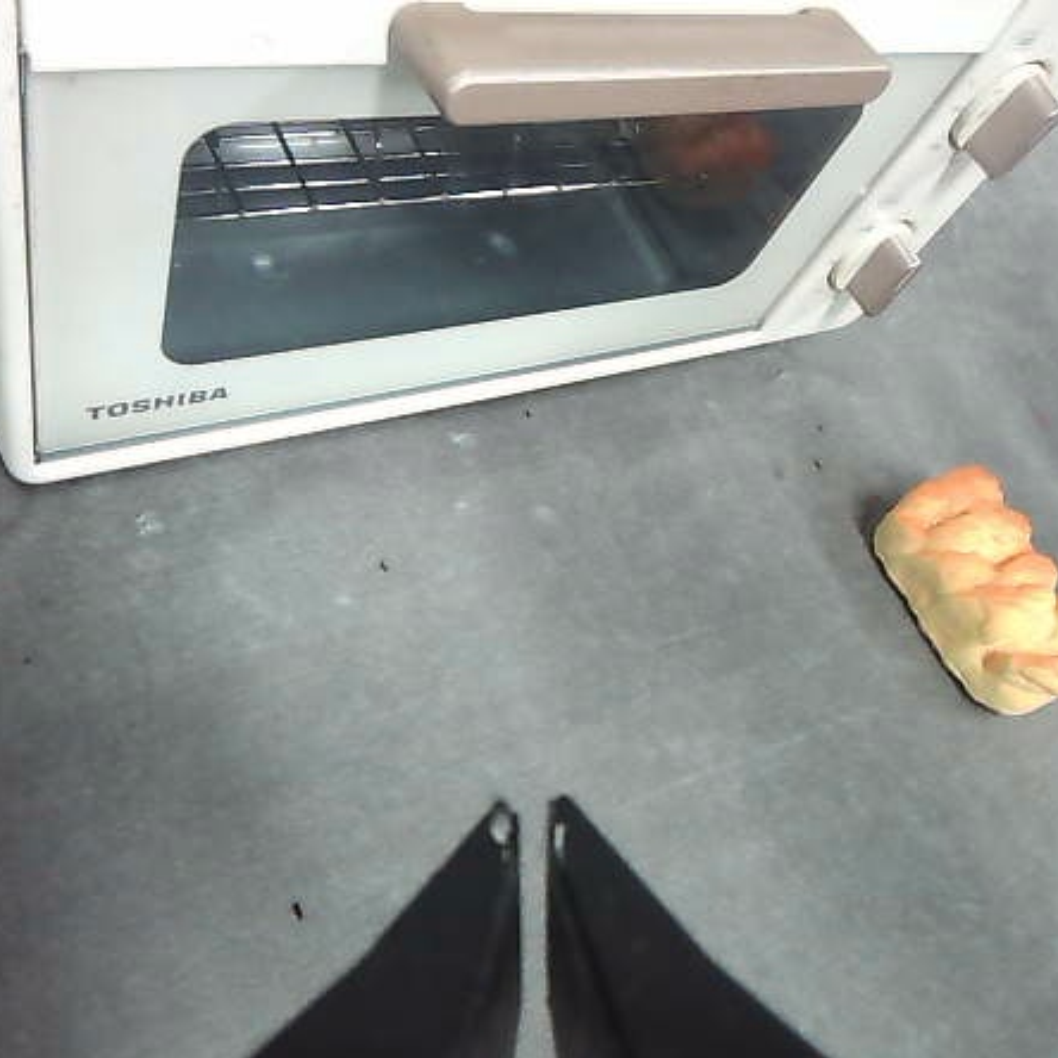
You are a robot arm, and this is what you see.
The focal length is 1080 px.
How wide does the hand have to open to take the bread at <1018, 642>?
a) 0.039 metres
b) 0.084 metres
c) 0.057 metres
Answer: c) 0.057 metres
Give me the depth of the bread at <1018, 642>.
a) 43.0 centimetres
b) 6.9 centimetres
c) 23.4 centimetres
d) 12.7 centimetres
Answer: a) 43.0 centimetres
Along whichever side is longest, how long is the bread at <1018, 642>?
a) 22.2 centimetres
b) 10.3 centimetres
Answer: b) 10.3 centimetres
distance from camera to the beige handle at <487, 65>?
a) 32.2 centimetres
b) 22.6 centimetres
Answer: b) 22.6 centimetres
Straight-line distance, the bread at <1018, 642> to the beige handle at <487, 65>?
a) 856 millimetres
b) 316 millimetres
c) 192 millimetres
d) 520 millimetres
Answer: b) 316 millimetres
